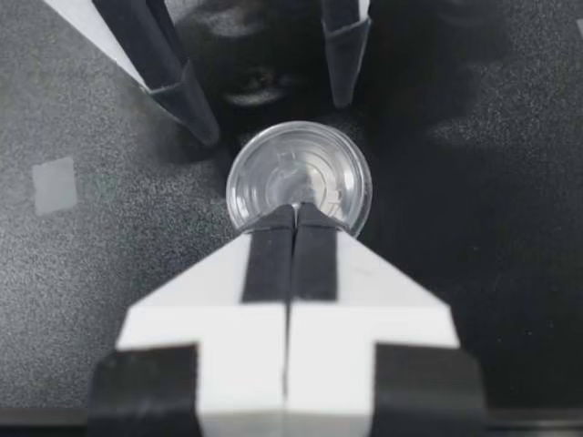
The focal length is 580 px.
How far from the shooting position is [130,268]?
225 millimetres

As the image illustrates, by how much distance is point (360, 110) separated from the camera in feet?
0.715

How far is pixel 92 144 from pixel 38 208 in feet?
0.114

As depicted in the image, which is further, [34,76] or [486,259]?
[34,76]

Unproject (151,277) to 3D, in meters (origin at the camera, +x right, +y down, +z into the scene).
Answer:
(-0.053, 0.019, 0.223)

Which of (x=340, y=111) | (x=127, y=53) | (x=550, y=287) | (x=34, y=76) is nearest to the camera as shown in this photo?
(x=127, y=53)

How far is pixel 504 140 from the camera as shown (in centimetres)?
20.5

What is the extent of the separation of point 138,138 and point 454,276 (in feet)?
0.439

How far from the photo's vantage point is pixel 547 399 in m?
0.186

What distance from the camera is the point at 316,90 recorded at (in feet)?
0.732

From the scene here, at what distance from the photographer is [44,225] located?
0.778 feet

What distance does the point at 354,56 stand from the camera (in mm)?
177

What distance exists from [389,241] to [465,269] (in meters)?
0.027

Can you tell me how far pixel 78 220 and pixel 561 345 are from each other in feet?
0.604

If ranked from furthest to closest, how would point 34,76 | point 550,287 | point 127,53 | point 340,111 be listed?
point 34,76
point 340,111
point 550,287
point 127,53

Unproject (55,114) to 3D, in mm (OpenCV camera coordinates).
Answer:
(-99, -48, 246)

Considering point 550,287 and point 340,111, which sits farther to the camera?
point 340,111

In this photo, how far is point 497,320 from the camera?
7.64 inches

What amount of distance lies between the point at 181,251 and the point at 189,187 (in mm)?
26

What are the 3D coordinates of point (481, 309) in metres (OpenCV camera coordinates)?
(0.065, 0.028, 0.196)

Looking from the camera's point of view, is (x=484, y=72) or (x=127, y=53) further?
(x=484, y=72)

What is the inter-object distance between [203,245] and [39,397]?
87mm

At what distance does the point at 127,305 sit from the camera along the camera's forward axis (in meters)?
0.223
